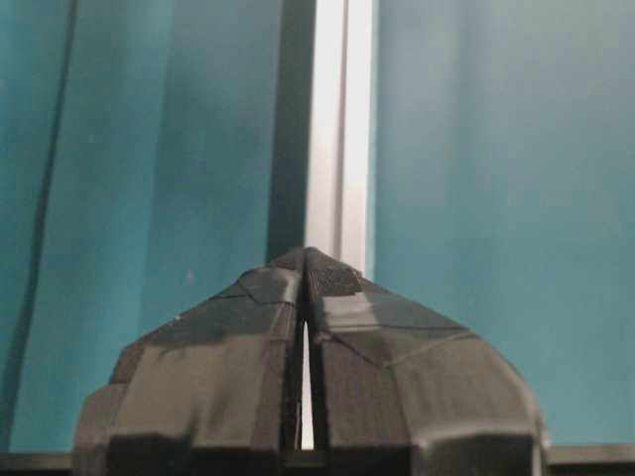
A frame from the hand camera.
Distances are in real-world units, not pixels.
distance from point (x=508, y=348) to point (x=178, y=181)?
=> Roughly 21.3 cm
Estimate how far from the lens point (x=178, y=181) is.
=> Roughly 37.4 cm
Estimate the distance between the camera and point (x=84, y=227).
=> Roughly 36.1 cm
